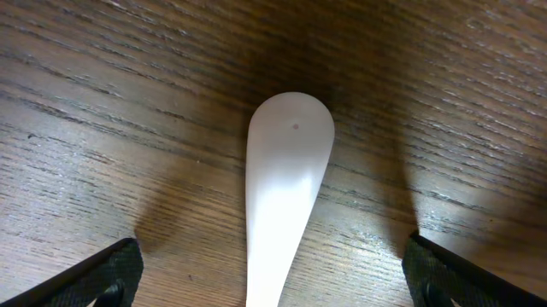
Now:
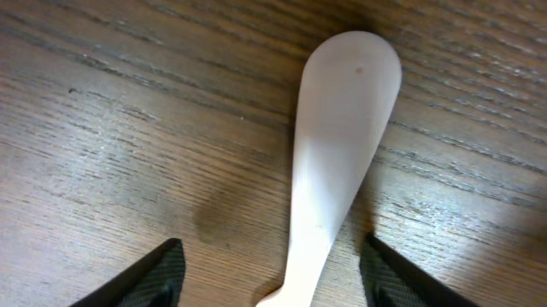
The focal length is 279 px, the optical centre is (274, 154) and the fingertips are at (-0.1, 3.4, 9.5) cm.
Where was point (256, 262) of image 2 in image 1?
[218, 292]
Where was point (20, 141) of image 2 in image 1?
out of view
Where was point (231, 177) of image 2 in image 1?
[190, 214]
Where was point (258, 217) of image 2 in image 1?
[218, 249]
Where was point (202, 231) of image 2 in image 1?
[164, 264]
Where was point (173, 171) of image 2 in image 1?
[134, 209]
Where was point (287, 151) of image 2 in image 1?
[241, 190]
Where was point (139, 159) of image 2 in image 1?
[100, 198]
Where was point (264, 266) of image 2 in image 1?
[226, 295]
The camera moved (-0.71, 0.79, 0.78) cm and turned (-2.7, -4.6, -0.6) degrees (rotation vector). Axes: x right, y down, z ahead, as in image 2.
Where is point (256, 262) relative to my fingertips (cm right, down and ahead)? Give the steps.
In image 1: (218, 292)
Lens distortion: small
Without the rotation = (218, 292) rotated by (2.7, 4.6, 0.6) degrees = (241, 274)
Parallax in x = 241 − 256 = -15 px
Pixels from centre = 241 − 274 = -33 px
Depth = (focal length × move right − pixels from centre × move ahead) / parallax = (279 × (-0.71) − (-33) × 0.78) / (-15) = (-198.09 − (-25.74)) / (-15) = -172.35 / (-15) = 11.5 cm
Right of the camera = (x − centre x) × depth / focal length = (256 − 274) × 11.5 / 279 = -0.7 cm
Down from the camera = (y − centre y) × depth / focal length = (262 − 154) × 11.5 / 279 = 4.5 cm
Offset = (right, down, depth) − fingertips = (-0.7, 4.5, 11.5) − (-0.1, 3.4, 9.5) = (-0.6, 1.1, 2.0) cm
Would closing now pinch that exact spot? no
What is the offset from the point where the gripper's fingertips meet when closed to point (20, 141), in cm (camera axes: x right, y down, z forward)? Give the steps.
In image 1: out of view, so can't triangulate
Estimated depth ≈ 8.8 cm
Right of the camera = (x − centre x) × depth / focal length = (20 − 274) × 8.8 / 279 = -8.0 cm
Down from the camera = (y − centre y) × depth / focal length = (141 − 154) × 8.8 / 279 = -0.4 cm
Offset = (right, down, depth) − fingertips = (-8.0, -0.4, 8.8) − (-0.1, 3.4, 9.5) = (-7.9, -3.8, -0.7) cm
Would closing now pinch that exact spot? no
